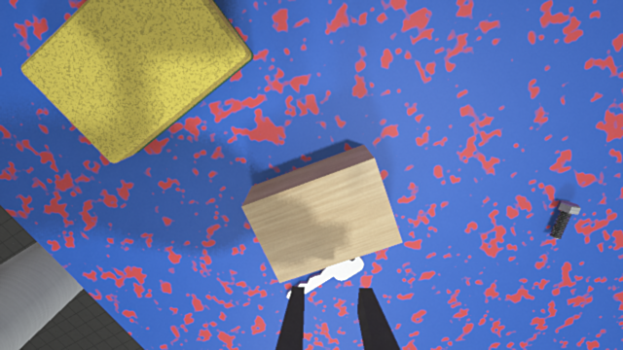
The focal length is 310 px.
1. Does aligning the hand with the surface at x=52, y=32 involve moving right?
no
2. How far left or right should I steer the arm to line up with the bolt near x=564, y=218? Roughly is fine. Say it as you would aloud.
right one hundred thirty-eight millimetres
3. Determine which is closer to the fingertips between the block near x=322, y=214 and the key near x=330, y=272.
the block
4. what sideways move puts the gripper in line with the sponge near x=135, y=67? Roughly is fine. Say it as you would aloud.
left eighty-five millimetres
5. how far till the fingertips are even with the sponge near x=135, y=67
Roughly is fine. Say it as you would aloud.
thirty-five millimetres
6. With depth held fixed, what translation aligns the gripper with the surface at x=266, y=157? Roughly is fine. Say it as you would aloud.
left thirty-four millimetres, then up forty-five millimetres
